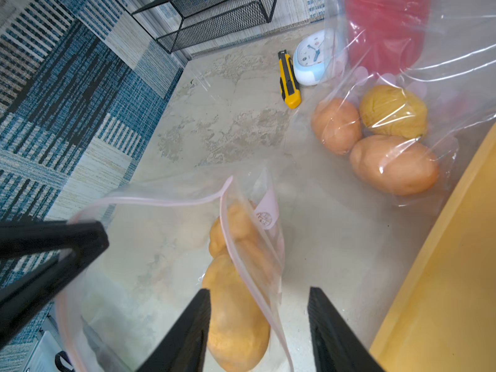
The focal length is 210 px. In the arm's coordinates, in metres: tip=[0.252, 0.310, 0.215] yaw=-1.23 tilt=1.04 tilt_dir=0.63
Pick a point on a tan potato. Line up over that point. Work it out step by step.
Tan potato: at (238, 326)
Going straight down, the gripper lands at: (333, 308)
Error right in the picture: about -0.041 m
Error up in the picture: about -0.012 m
Picture right, in the arm's axes = (cos(yaw), sin(yaw)) = (cos(-1.23), sin(-1.23)) = (0.334, -0.942)
Picture up, in the arm's axes = (-sin(yaw), cos(yaw)) = (0.942, 0.334)
Move = error right * picture right + error up * picture up = -0.041 * (0.334, -0.942) + (-0.012) * (0.942, 0.334) = (-0.025, 0.035) m
Goal = tip + move = (0.252, 0.310) + (-0.025, 0.035) = (0.227, 0.345) m
Length of the move = sqrt((-0.025)^2 + 0.035^2) = 0.043 m
Lined up before moving (within 0.02 m)? 0.043 >= 0.02, so no
